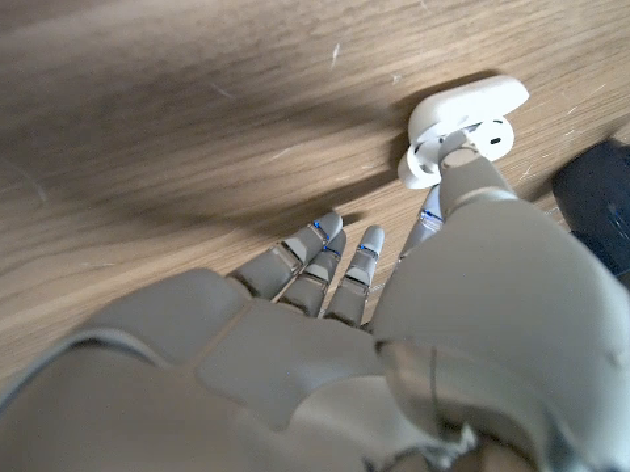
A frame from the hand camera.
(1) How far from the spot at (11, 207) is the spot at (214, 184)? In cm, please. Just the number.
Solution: 6.6
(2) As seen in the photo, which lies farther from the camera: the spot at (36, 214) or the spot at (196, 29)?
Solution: spot at (36, 214)
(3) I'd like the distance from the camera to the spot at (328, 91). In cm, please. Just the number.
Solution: 11.3
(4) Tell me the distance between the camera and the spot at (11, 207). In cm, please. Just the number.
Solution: 12.2
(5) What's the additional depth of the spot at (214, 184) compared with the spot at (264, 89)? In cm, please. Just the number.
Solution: 3.0
